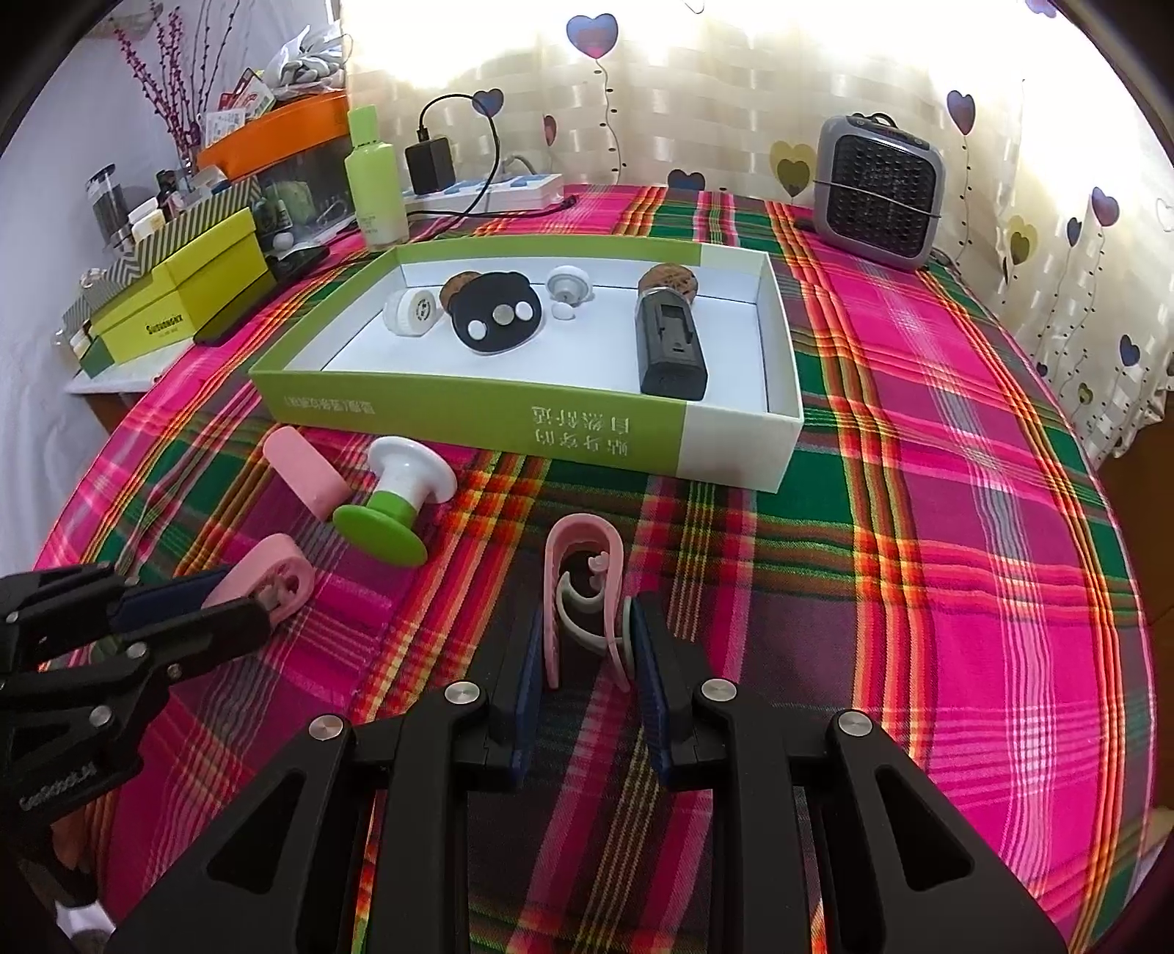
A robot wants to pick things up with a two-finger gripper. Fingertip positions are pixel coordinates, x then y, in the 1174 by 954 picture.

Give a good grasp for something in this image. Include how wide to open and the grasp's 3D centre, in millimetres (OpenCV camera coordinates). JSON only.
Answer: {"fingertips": [[373, 589], [406, 522]], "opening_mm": 26, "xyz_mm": [-63, 20, 137]}

